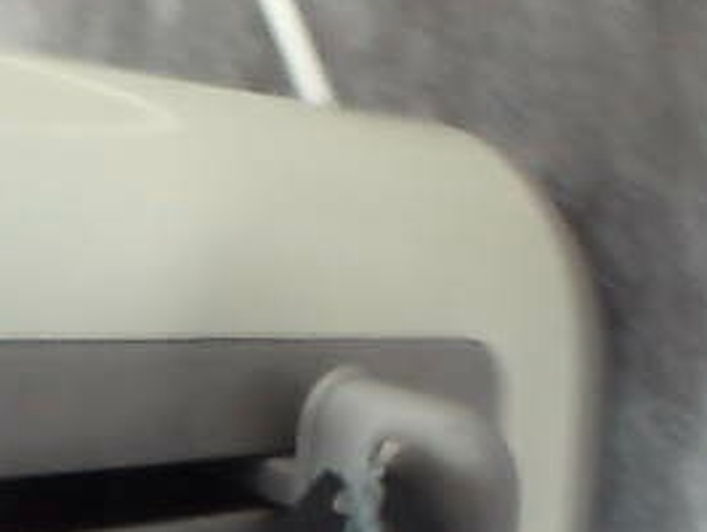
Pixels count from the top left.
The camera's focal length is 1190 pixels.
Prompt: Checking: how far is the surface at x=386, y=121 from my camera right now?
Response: 20.0 centimeters

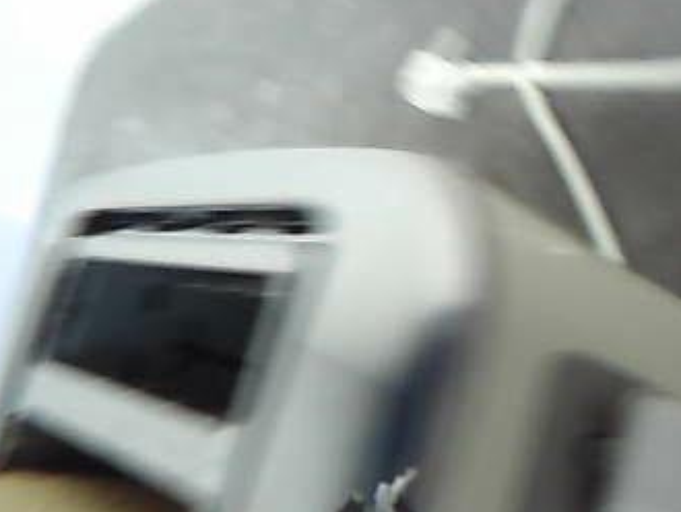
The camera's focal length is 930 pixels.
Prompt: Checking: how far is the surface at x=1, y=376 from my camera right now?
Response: 33.5 centimeters

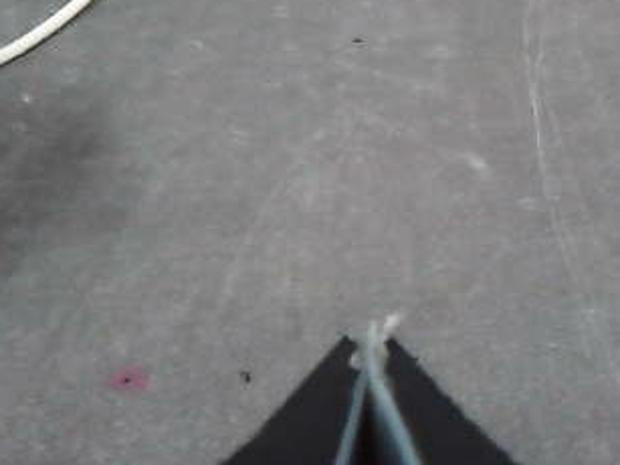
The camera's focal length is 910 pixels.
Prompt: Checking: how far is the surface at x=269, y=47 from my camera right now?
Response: 48.7 centimeters

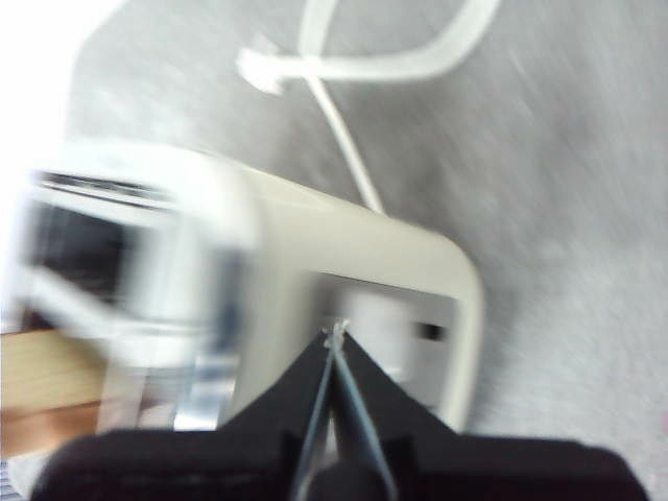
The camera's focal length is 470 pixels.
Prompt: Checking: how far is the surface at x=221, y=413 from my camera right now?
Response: 14.4 centimeters

